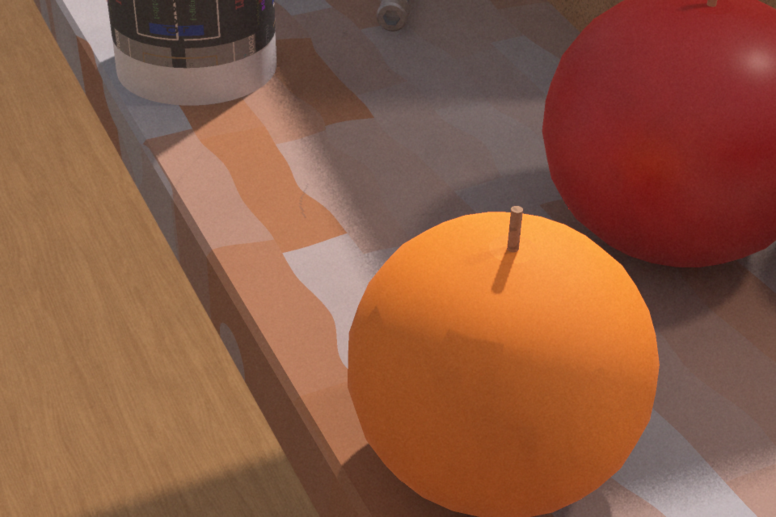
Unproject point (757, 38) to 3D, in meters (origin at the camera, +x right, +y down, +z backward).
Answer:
(0.097, -0.058, -0.313)

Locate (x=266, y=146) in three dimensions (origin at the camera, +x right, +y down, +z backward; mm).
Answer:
(-41, -38, -405)

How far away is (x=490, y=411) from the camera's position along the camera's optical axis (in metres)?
0.24

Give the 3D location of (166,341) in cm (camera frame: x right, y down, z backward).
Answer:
(-29.6, 11.1, -159.7)

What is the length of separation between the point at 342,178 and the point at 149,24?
0.288 ft

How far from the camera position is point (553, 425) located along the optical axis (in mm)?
239

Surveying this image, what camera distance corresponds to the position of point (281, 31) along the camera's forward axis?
18.69 inches

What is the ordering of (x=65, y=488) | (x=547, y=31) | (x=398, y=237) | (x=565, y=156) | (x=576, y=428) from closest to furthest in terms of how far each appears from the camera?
(x=576, y=428), (x=565, y=156), (x=398, y=237), (x=547, y=31), (x=65, y=488)

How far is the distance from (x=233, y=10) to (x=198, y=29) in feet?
0.04

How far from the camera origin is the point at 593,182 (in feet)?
1.07

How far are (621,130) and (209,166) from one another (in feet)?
0.47

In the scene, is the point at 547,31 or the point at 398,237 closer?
the point at 398,237

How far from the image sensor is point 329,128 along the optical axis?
415 millimetres

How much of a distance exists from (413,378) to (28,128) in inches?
74.87

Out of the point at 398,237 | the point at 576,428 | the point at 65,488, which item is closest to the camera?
the point at 576,428

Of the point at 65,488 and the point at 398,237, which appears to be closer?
the point at 398,237

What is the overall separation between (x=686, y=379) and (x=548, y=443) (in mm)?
90

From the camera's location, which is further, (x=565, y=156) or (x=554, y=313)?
(x=565, y=156)

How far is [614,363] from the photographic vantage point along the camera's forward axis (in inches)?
9.61

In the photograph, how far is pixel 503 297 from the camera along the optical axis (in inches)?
9.54

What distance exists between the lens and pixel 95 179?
1.90 m

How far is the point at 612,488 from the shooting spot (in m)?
0.28
